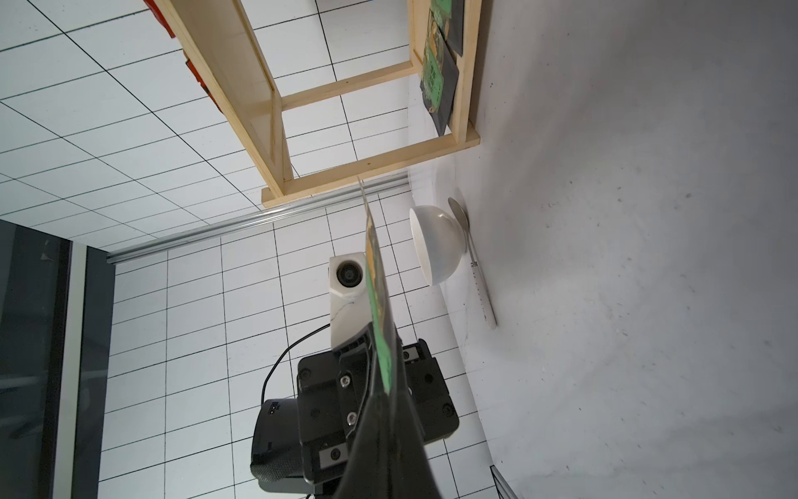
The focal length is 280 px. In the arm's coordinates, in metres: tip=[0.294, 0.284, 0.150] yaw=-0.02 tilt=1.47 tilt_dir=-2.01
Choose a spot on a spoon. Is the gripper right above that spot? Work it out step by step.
Spoon: at (477, 275)
Spot straight below the gripper: (779, 314)
Gap right in the image ~ 0.021 m (as if seen from straight overhead; perspective puts the point's pixel left of the landing spot)
Gap up in the image ~ -0.294 m (as if seen from straight overhead; perspective puts the point's pixel above the landing spot)
Image right, in the arm's axes = (cos(yaw), sin(yaw)) = (cos(-0.02), sin(-0.02)) = (1.000, -0.020)
Image up, in the arm's axes = (-sin(yaw), cos(yaw)) = (0.020, 1.000)
Move = gap right * image right + gap up * image up = 0.021 * (1.000, -0.020) + (-0.294) * (0.020, 1.000) = (0.015, -0.294) m
New position = tip + move = (0.294, 0.284) + (0.015, -0.294) = (0.309, -0.010) m
Length of the move = sqrt(0.015**2 + (-0.294)**2) = 0.294 m
Lined up (within 0.02 m)? 0.294 >= 0.02, so no
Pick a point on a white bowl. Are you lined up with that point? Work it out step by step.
White bowl: at (437, 246)
Spot straight below the gripper: (779, 314)
Gap right in the image ~ -0.029 m
Gap up in the image ~ -0.296 m (as if seen from straight overhead; perspective puts the point's pixel above the landing spot)
Image right, in the arm's axes = (cos(yaw), sin(yaw)) = (cos(-0.02), sin(-0.02)) = (1.000, -0.020)
Image up, in the arm's axes = (-sin(yaw), cos(yaw)) = (0.020, 1.000)
Move = gap right * image right + gap up * image up = -0.029 * (1.000, -0.020) + (-0.296) * (0.020, 1.000) = (-0.035, -0.295) m
New position = tip + move = (0.294, 0.284) + (-0.035, -0.295) = (0.259, -0.011) m
Length of the move = sqrt((-0.035)**2 + (-0.295)**2) = 0.297 m
Lined up (within 0.02 m)? 0.297 >= 0.02, so no
